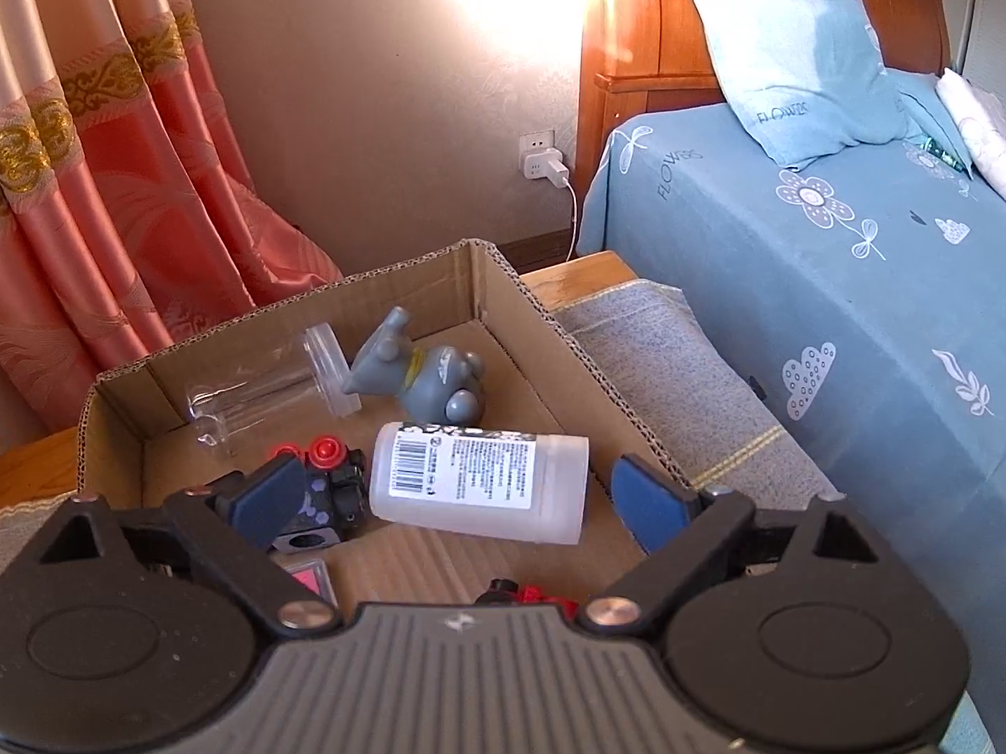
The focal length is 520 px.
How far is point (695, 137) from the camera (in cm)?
80.8
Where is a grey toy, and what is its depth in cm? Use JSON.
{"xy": [427, 373], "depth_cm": 25.4}
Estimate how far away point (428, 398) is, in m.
0.254
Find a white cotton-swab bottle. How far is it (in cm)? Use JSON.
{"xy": [480, 482], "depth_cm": 19.6}
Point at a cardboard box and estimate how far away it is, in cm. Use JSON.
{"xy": [522, 292], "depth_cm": 27.3}
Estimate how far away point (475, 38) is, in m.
0.876
